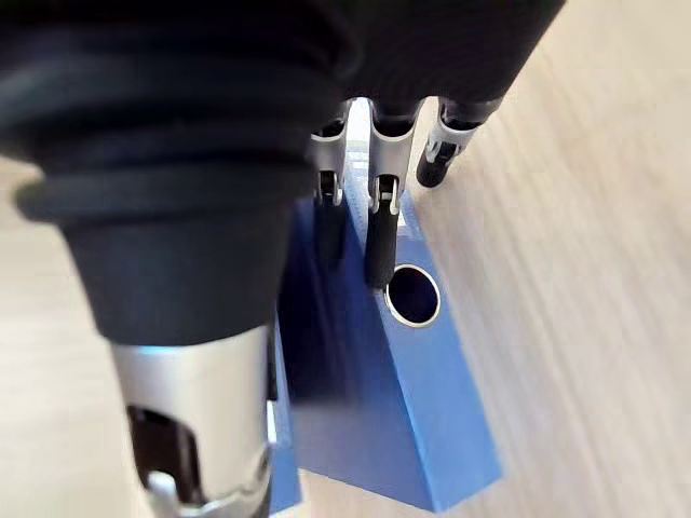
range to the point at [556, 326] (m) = 0.121
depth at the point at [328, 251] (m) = 0.131
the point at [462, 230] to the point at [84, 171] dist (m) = 0.140
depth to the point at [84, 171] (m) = 0.047
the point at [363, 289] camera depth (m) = 0.121
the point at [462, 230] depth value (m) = 0.149
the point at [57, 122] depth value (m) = 0.042
